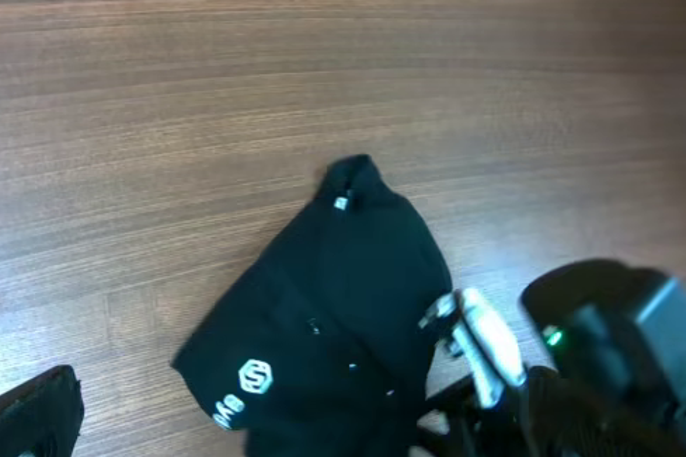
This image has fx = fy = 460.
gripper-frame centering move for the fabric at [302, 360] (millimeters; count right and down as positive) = [-2, 177]
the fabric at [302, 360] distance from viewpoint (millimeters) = 356
